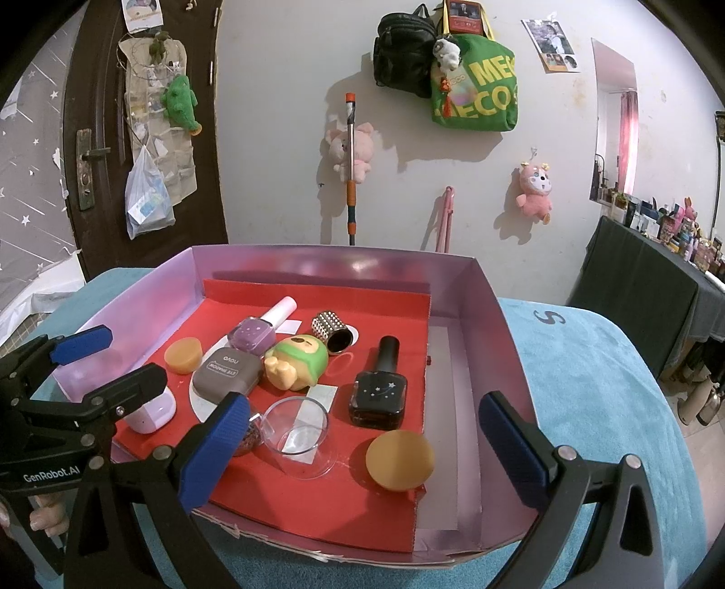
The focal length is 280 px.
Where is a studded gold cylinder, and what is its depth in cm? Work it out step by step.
Pixel: (328, 328)
Edge pixels: (317, 315), (346, 348)
Apparent size = √((346 - 317)² + (348 - 315)²) = 44 px
Real size ≈ 3.7 cm
Depth = focal length × real size / apparent size = 280 × 3.7 / 44 = 23.5 cm
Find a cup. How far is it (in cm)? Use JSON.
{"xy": [295, 426], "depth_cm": 16.9}
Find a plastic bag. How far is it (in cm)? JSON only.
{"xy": [149, 211], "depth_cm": 65.5}
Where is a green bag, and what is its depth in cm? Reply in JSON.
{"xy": [487, 109], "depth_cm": 68.2}
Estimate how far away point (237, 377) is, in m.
0.181
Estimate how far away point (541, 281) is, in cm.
114.7
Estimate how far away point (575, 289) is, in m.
1.119
